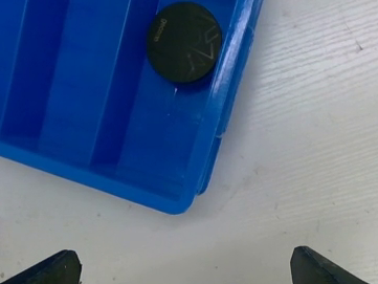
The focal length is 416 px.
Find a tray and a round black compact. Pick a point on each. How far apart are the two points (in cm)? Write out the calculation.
Tray: pixel (228, 85), depth: about 27.3 cm
Round black compact: pixel (185, 41), depth: about 32.6 cm
Offset in the image plane: about 5.8 cm
Depth offset = 32.6 - 27.3 = 5.3 cm
Total distance = sqrt(offset in the image plane^2 + depth offset^2) = sqrt(5.8^2 + 5.3^2) = 7.9 cm
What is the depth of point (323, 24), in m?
0.334
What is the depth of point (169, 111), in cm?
36.4
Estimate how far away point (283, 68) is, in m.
0.344
